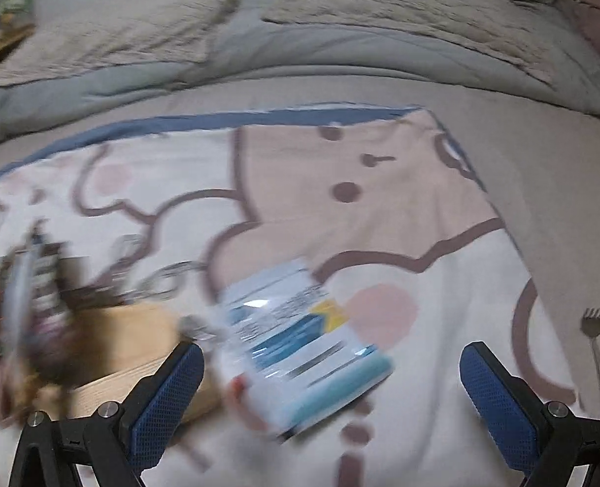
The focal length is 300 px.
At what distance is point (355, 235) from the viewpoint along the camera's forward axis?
21.5 cm

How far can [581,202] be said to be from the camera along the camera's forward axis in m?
0.246

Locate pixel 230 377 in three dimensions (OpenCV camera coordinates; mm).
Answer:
(-38, 70, 147)

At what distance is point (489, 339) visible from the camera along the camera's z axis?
0.468 feet

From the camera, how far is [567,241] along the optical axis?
210 mm

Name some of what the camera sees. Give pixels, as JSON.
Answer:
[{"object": "metal fork", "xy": [597, 352]}]

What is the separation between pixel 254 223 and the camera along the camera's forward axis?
23.2cm

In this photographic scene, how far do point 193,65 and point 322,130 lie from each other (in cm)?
38.3

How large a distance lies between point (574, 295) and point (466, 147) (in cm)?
22.7

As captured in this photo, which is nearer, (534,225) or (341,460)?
(341,460)

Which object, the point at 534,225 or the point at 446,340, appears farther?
the point at 534,225

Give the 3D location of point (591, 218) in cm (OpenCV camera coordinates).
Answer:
(32.8, -3.4, 22.5)

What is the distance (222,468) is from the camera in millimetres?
116

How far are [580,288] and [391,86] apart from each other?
0.444 metres

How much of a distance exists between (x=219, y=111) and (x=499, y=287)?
426mm

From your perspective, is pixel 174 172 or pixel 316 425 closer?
pixel 316 425

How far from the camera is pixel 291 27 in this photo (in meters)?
0.490

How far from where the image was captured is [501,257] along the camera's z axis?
17.6 centimetres
